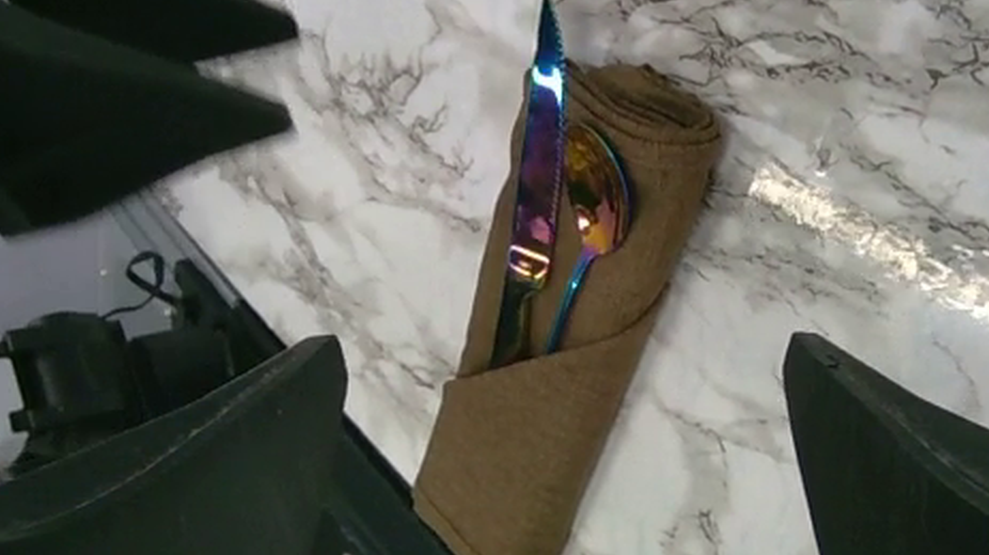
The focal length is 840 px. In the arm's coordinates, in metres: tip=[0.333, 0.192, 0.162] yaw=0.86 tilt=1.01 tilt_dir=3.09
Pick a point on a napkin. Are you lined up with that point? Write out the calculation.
Napkin: at (520, 430)
Going straight down, the gripper lands at: (914, 258)
Offset right in the image: about -0.156 m
Offset up in the image: about -0.087 m
Image right, in the arm's axes = (cos(yaw), sin(yaw)) = (cos(0.86), sin(0.86)) = (0.652, 0.758)
Image up, in the arm's axes = (-sin(yaw), cos(yaw)) = (-0.758, 0.652)
Move = offset right * image right + offset up * image up = -0.156 * (0.652, 0.758) + (-0.087) * (-0.758, 0.652) = (-0.036, -0.175) m
New position = tip + move = (0.333, 0.192) + (-0.036, -0.175) = (0.297, 0.017) m
Length of the move = sqrt((-0.036)^2 + (-0.175)^2) = 0.179 m
Lined up (within 0.02 m)? 0.179 >= 0.02, so no
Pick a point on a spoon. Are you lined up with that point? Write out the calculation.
Spoon: at (597, 184)
Going straight down, the gripper lands at: (914, 258)
Offset right in the image: about -0.106 m
Offset up in the image: about 0.019 m
Image right, in the arm's axes = (cos(yaw), sin(yaw)) = (cos(0.86), sin(0.86)) = (0.652, 0.758)
Image up, in the arm's axes = (-sin(yaw), cos(yaw)) = (-0.758, 0.652)
Move = offset right * image right + offset up * image up = -0.106 * (0.652, 0.758) + 0.019 * (-0.758, 0.652) = (-0.084, -0.068) m
New position = tip + move = (0.333, 0.192) + (-0.084, -0.068) = (0.249, 0.124) m
Length of the move = sqrt((-0.084)^2 + (-0.068)^2) = 0.108 m
Lined up (within 0.02 m)? 0.108 >= 0.02, so no
